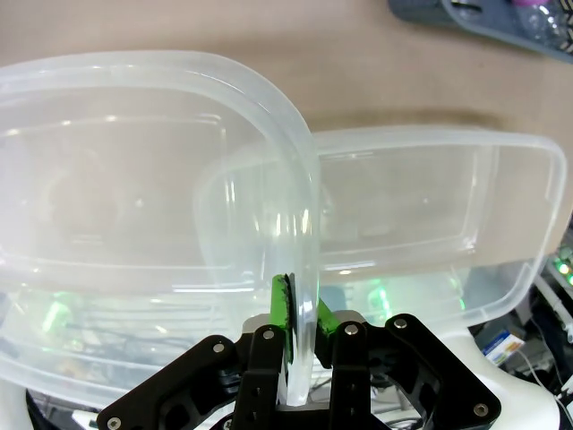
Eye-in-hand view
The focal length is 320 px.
**Question:** Tell me the distance between the camera and the spot at [333, 202]. Answer in centimetres.
**Answer:** 33.7 centimeters

**Question:** Tell me the distance from the viewpoint to the spot at [440, 13]. Answer in centimetres.
**Answer:** 15.6 centimeters

**Question:** distance from camera to the spot at [47, 33] in centimetres?
**Answer:** 22.5 centimeters

**Question:** what depth is the spot at [235, 196] at
Answer in centimetres.
**Answer:** 31.1 centimeters

**Question:** depth of the spot at [89, 12]
Answer in centimetres.
**Answer:** 22.2 centimeters

**Question:** What's the camera's distance to the spot at [64, 126] in centimetres?
**Answer:** 26.3 centimeters

